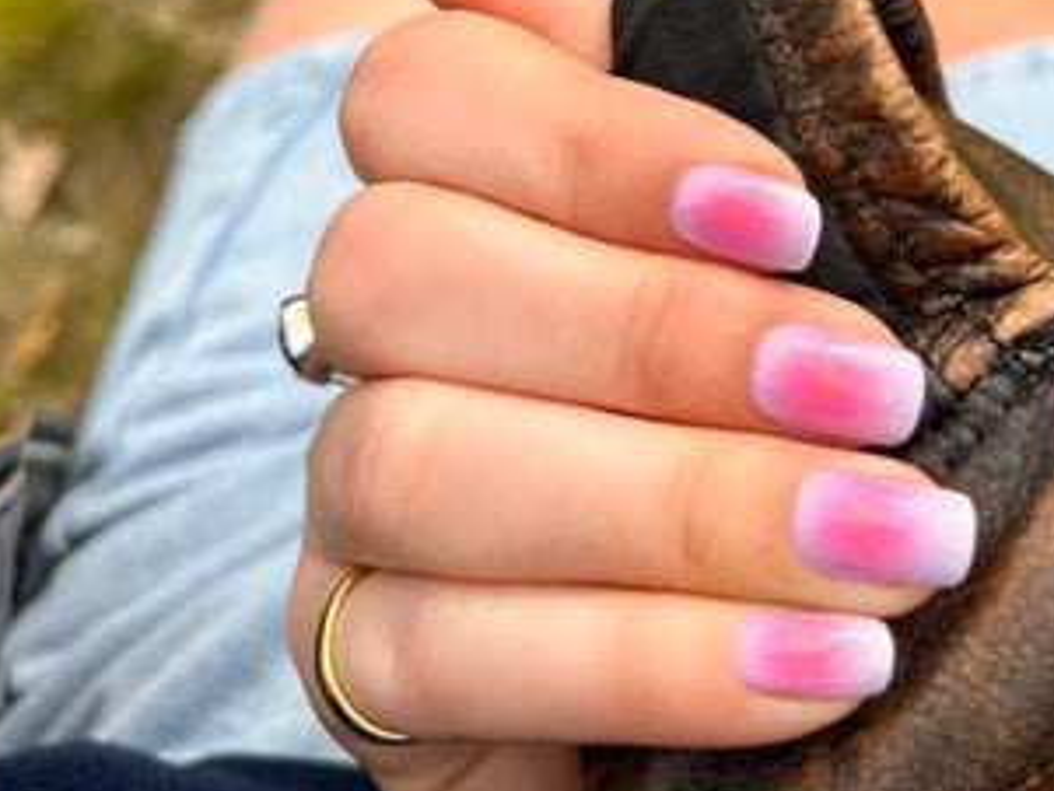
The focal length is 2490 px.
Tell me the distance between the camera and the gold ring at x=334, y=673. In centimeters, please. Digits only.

23.0

